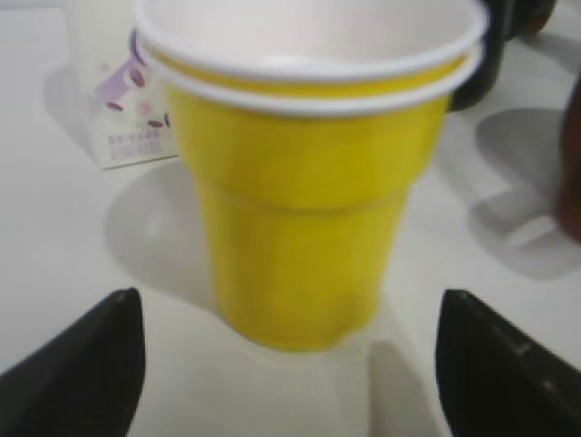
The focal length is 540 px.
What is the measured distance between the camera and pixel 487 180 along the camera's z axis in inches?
7.98

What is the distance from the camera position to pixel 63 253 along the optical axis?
0.541 feet

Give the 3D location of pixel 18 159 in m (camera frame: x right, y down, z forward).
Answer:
(-0.104, -0.023, 0.205)

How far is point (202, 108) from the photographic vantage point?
9.5 cm

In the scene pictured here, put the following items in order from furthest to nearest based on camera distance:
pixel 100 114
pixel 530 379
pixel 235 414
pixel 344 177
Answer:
pixel 100 114, pixel 235 414, pixel 344 177, pixel 530 379

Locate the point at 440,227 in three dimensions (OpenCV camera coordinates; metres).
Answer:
(0.049, 0.003, 0.180)

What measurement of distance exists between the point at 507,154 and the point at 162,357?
0.516 ft

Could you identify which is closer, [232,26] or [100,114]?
[232,26]

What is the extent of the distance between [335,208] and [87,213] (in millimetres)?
108

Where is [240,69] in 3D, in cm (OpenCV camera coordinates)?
(-0.8, -2.5, 8.8)

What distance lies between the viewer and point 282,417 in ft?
0.411

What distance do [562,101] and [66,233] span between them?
23.0 cm

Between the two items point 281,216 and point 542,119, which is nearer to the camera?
point 281,216

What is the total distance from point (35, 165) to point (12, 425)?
0.512ft

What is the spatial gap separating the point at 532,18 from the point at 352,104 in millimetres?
286

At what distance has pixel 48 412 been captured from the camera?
7.5 cm

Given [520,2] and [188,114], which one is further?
[520,2]

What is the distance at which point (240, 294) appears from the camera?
132 mm

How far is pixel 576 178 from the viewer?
5.74 inches

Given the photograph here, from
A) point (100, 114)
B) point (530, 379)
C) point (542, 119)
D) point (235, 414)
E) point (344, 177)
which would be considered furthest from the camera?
point (542, 119)

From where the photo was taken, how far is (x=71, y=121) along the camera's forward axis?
0.753 feet

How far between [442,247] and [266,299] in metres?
0.070

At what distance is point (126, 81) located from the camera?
18.5cm
